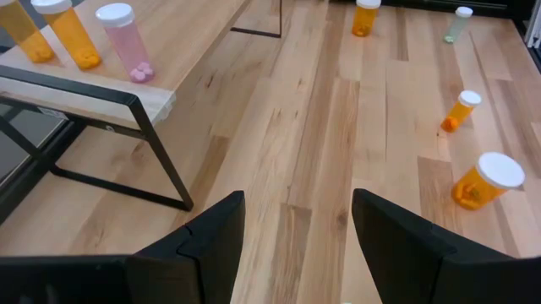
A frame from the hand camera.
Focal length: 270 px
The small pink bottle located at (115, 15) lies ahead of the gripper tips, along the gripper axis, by 13 cm.
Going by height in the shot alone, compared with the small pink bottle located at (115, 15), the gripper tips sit lower.
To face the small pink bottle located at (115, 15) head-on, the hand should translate 13 cm to the left and 8 cm up.
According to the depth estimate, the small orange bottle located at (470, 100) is 37 cm from the camera.
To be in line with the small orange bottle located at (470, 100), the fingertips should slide 26 cm to the right.
